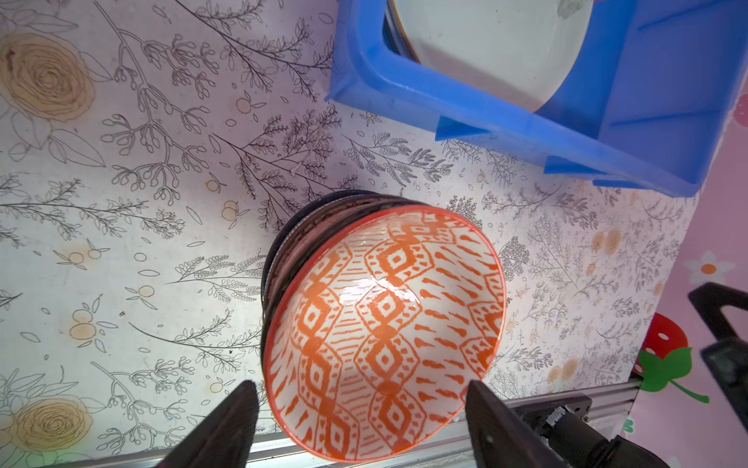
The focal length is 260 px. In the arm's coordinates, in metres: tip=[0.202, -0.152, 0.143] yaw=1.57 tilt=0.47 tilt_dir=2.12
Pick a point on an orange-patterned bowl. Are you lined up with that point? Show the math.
Orange-patterned bowl: at (388, 324)
Going straight down, the gripper lands at: (319, 320)
Offset right in the image ≈ 0.044 m
Offset up in the image ≈ -0.012 m
Image right, in the arm's axes = (cos(yaw), sin(yaw)) = (cos(1.57), sin(1.57)) = (0.001, 1.000)
Image up, in the arm's axes = (-sin(yaw), cos(yaw)) = (-1.000, 0.001)
Move = offset right × image right + offset up × image up = 0.044 × (0.001, 1.000) + (-0.012) × (-1.000, 0.001) = (0.012, 0.044) m
New position = tip + move = (0.202, -0.152) + (0.012, 0.044) = (0.214, -0.108) m
Length of the move = √(0.012² + 0.044²) = 0.046 m
Lined up (within 0.02 m)? 0.046 ≥ 0.02, so no
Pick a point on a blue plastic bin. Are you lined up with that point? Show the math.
Blue plastic bin: at (627, 127)
Going straight down, the gripper lands at: (319, 320)
Offset right in the image ≈ 0.370 m
Offset up in the image ≈ 0.127 m
Image right, in the arm's axes = (cos(yaw), sin(yaw)) = (cos(1.57), sin(1.57)) = (0.001, 1.000)
Image up, in the arm's axes = (-sin(yaw), cos(yaw)) = (-1.000, 0.001)
Move = offset right × image right + offset up × image up = 0.370 × (0.001, 1.000) + 0.127 × (-1.000, 0.001) = (-0.127, 0.370) m
New position = tip + move = (0.202, -0.152) + (-0.127, 0.370) = (0.075, 0.218) m
Length of the move = √((-0.127)² + 0.370²) = 0.391 m
Lined up (within 0.02 m)? 0.391 ≥ 0.02, so no
